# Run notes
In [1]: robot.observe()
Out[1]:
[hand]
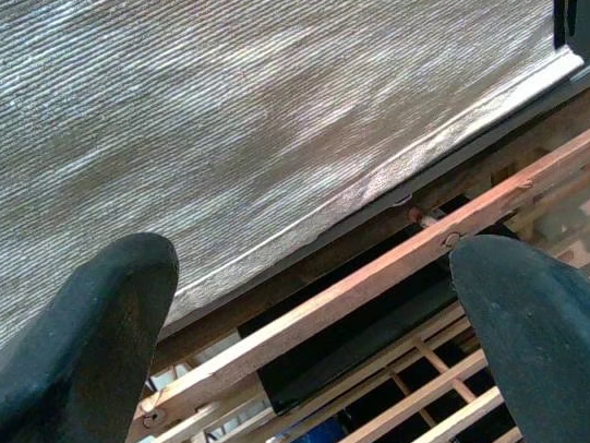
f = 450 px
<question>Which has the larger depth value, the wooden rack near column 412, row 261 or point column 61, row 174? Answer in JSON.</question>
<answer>{"estimate": "wooden rack near column 412, row 261"}</answer>
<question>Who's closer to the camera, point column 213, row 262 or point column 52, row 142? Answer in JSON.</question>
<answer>{"estimate": "point column 52, row 142"}</answer>
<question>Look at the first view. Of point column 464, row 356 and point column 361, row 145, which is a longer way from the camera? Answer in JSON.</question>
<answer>{"estimate": "point column 464, row 356"}</answer>
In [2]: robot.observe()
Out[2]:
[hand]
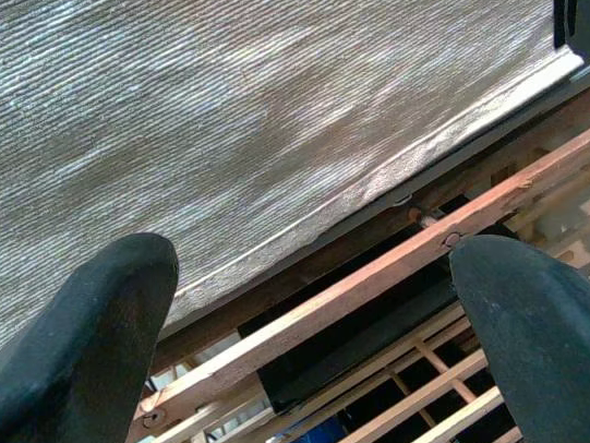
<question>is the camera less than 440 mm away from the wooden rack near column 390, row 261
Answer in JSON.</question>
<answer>{"estimate": true}</answer>
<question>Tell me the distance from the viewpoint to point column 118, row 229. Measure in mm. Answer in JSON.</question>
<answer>{"estimate_mm": 176}</answer>
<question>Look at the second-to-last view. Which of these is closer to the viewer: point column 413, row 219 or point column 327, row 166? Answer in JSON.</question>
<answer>{"estimate": "point column 327, row 166"}</answer>
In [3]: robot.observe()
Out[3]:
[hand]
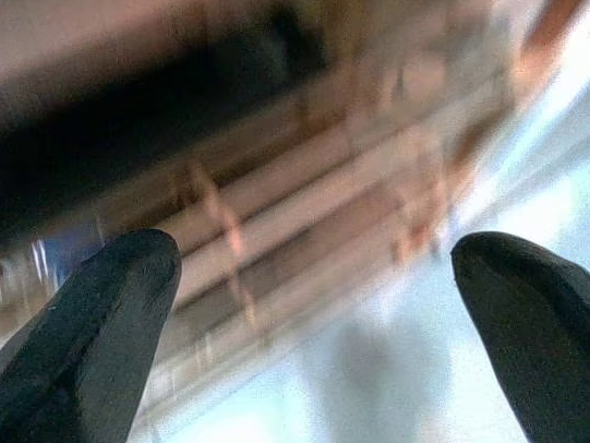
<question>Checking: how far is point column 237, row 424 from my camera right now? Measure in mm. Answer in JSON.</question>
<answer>{"estimate_mm": 758}</answer>
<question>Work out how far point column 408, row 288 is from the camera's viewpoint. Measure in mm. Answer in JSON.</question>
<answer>{"estimate_mm": 830}</answer>
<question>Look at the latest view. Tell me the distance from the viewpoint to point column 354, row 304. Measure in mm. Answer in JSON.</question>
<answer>{"estimate_mm": 824}</answer>
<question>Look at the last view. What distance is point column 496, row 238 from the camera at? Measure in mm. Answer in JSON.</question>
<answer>{"estimate_mm": 93}</answer>
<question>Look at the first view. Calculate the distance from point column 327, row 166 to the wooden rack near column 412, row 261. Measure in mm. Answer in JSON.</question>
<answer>{"estimate_mm": 77}</answer>
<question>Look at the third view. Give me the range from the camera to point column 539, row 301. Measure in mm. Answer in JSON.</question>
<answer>{"estimate_mm": 74}</answer>
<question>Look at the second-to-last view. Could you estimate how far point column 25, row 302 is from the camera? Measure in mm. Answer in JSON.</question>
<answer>{"estimate_mm": 178}</answer>
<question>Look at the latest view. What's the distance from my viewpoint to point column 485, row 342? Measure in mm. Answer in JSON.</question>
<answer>{"estimate_mm": 97}</answer>
